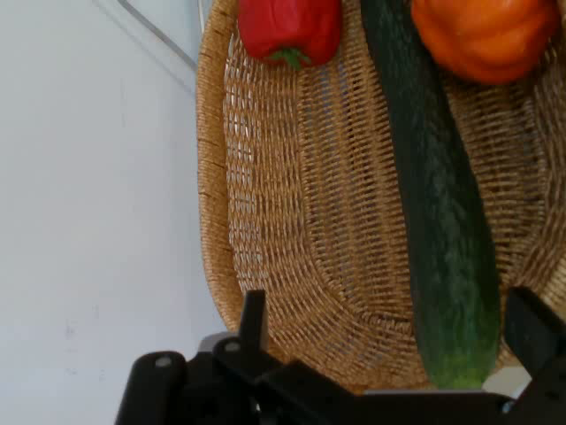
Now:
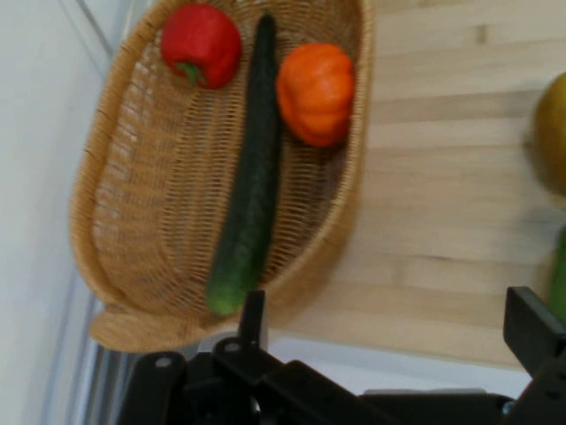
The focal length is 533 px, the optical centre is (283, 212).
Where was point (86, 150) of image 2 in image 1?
[201, 192]
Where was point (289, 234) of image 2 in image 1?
[502, 223]
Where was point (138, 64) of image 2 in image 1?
[226, 67]
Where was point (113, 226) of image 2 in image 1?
[260, 272]
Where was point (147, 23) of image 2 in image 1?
[219, 12]
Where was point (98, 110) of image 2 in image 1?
[199, 139]
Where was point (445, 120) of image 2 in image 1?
out of view
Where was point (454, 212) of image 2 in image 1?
out of view
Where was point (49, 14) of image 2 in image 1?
[118, 50]
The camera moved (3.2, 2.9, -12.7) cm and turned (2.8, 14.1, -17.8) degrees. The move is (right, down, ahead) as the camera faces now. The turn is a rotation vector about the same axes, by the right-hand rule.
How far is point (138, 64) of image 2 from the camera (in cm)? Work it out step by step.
In image 1: (226, 67)
Lens distortion: small
With the camera's turn undone = (226, 67) rotated by (-2.8, -14.1, 17.8) degrees = (137, 57)
Parallax in y = 57 - 64 = -7 px, too small to triangulate
Depth ≈ 54.9 cm
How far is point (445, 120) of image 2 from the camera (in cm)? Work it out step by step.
In image 1: out of view, so can't triangulate
Depth ≈ 45.0 cm
